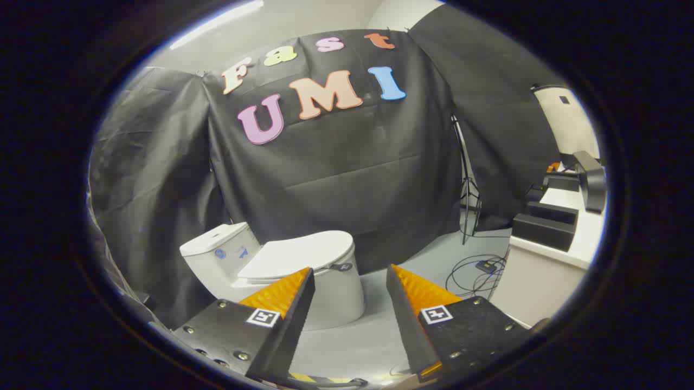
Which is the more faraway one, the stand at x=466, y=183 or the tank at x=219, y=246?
Between the stand at x=466, y=183 and the tank at x=219, y=246, the object deeper in the scene is the stand.
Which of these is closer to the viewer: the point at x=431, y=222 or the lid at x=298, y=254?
Of the point at x=431, y=222 and the lid at x=298, y=254, the lower depth value goes to the lid at x=298, y=254.
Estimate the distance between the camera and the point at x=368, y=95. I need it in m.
Measured from the camera, the point at x=368, y=95 is 0.838 meters away.
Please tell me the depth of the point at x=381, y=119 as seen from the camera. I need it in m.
The depth of the point at x=381, y=119 is 0.877 meters.
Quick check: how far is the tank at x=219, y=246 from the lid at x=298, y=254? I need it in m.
Measured point to point, the tank at x=219, y=246 and the lid at x=298, y=254 are 0.298 meters apart.
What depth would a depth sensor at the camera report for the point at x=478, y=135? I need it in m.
The point at x=478, y=135 lies at roughly 0.795 meters from the camera.
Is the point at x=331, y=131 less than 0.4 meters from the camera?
Nope.
